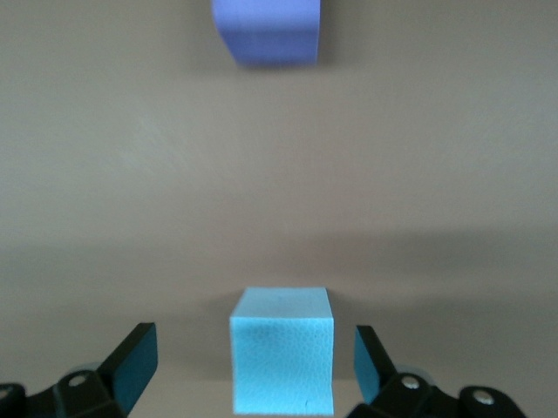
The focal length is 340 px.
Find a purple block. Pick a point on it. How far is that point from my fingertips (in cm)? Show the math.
Where the fingertips would meet: pixel (258, 333), depth ≈ 16.4 cm
Purple block: pixel (267, 30), depth ≈ 19.4 cm
Forward = object depth − fingertip depth = 19.4 − 16.4 = 3.0 cm
Right of the fingertips ≈ 0.3 cm
Down from the fingertips ≈ -16.4 cm
Straight-line distance = √(forward² + right² + down²) = √(3.0² + 0.3² + (-16.4)²) = 16.7 cm
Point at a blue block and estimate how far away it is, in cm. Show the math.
Pixel: (283, 351)
Edges: (231, 351), (333, 351)
Apparent span = 333 − 231 = 102 px
Physical span ≈ 5.8 cm
Distance from the camera = focal length × physical span / apparent span = 340 × 5.8 / 102 = 19.3 cm
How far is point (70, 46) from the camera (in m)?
0.254
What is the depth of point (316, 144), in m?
0.247
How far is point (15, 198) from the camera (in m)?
0.265
